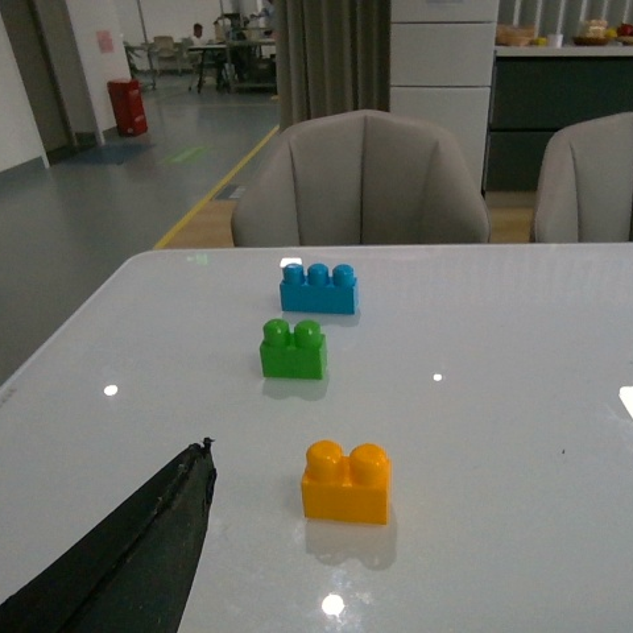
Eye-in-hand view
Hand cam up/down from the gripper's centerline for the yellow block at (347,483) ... down
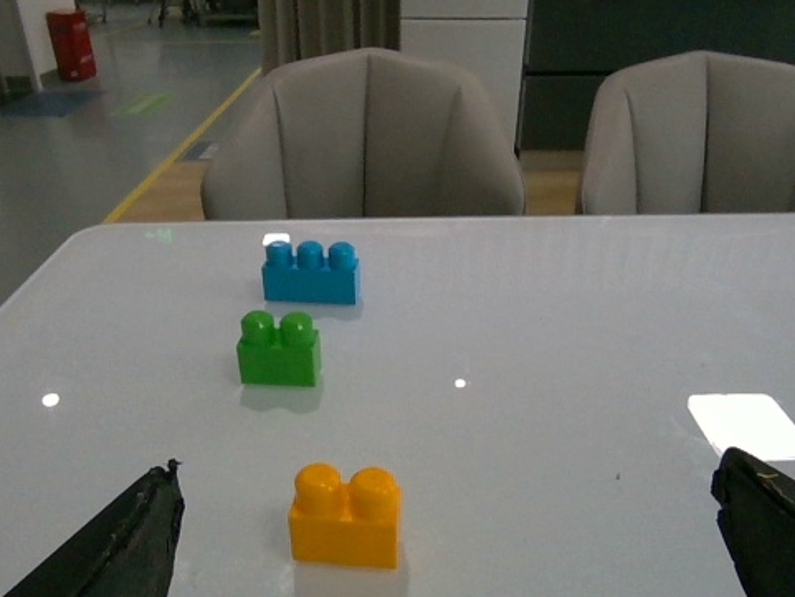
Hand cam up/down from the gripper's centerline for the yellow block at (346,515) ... down
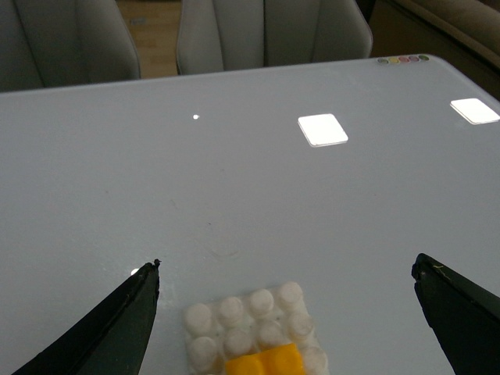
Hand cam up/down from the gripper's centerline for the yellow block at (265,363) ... down
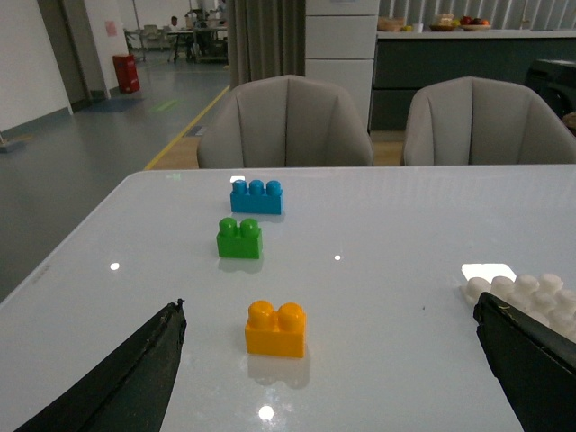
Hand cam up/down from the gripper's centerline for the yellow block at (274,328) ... down
